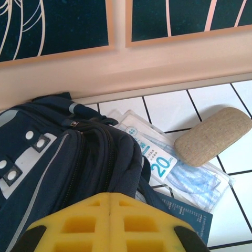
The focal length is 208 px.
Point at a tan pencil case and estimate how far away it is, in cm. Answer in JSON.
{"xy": [213, 135], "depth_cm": 35.1}
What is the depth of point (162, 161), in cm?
36.5
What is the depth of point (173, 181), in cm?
35.0
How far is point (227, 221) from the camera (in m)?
0.32
